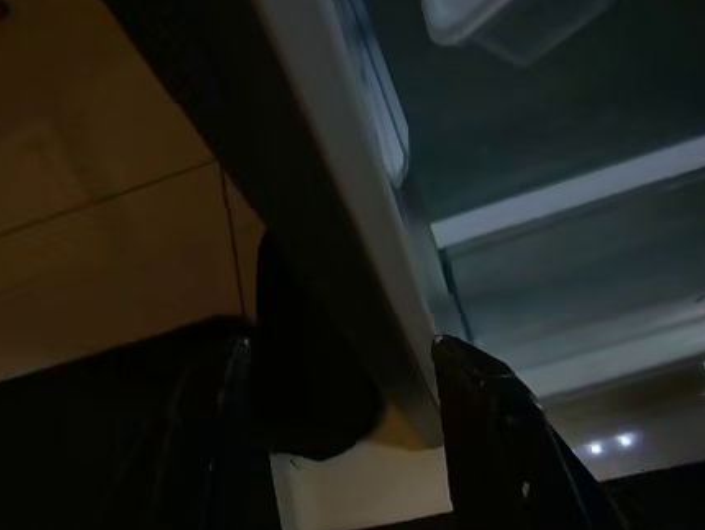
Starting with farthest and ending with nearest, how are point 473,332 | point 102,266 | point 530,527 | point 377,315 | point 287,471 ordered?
1. point 102,266
2. point 287,471
3. point 473,332
4. point 377,315
5. point 530,527

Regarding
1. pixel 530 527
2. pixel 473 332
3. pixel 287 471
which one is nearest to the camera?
pixel 530 527

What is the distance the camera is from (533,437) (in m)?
0.080

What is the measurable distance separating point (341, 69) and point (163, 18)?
39mm

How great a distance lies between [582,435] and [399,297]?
33.4 cm

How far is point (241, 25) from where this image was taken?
0.389 ft

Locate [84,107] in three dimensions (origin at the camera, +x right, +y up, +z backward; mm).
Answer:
(-344, 202, -838)

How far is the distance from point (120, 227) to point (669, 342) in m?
0.586

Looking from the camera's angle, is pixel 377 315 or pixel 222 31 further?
pixel 377 315

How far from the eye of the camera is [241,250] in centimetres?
72.8

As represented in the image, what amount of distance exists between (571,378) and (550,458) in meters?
0.402

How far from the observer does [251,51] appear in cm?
12.4

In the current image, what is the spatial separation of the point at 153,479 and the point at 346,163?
10.5 cm

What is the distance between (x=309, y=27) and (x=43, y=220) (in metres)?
0.762

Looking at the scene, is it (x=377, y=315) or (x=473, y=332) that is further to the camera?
(x=473, y=332)

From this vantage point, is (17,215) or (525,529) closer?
(525,529)

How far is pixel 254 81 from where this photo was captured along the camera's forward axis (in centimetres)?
13.1

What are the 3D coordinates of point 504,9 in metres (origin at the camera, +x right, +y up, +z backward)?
(0.057, 0.096, -0.258)

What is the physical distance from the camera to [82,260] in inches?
30.13

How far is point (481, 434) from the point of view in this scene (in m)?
0.087

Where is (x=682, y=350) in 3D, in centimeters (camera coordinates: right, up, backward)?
(21.7, -5.6, -45.0)

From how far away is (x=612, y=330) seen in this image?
1.482ft

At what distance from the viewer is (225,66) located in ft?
0.415
